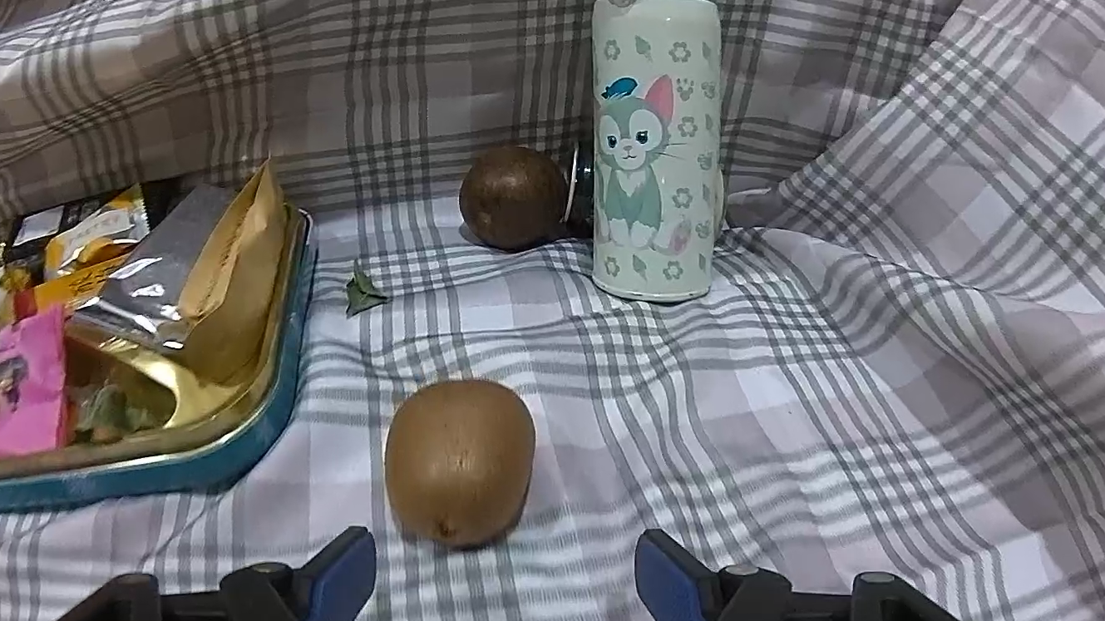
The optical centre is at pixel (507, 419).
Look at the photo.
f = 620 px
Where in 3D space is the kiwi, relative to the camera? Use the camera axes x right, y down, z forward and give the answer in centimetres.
(-1.6, 2.3, 19.4)
